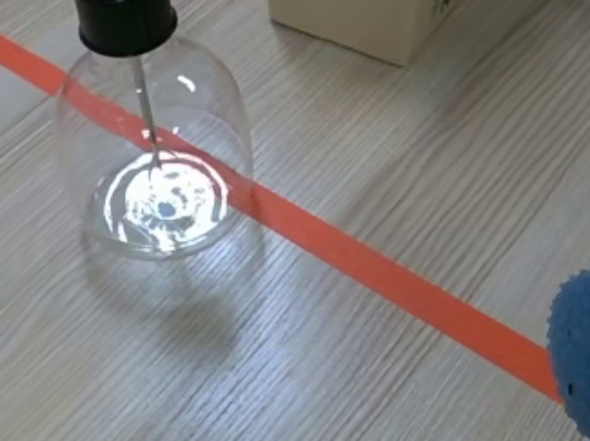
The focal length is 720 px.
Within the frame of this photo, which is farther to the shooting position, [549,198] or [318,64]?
[318,64]

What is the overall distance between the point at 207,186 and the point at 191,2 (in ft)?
0.650

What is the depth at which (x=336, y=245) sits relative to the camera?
363mm

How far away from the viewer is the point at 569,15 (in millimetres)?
462

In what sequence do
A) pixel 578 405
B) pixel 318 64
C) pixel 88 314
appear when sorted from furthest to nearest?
pixel 318 64, pixel 88 314, pixel 578 405

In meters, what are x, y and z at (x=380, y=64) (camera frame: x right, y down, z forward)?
(0.050, -0.093, 0.443)

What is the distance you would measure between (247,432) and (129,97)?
152mm

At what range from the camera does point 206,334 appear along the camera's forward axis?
334 millimetres

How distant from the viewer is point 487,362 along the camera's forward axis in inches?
12.77

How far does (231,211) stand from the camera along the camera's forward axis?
359mm

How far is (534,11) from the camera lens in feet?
1.524

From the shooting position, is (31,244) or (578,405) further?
(31,244)

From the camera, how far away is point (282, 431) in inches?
12.02

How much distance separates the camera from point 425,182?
387 millimetres

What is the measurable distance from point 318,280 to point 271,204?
5.3 centimetres

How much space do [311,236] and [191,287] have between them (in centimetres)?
6.6

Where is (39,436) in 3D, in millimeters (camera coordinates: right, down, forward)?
(-114, 97, 304)
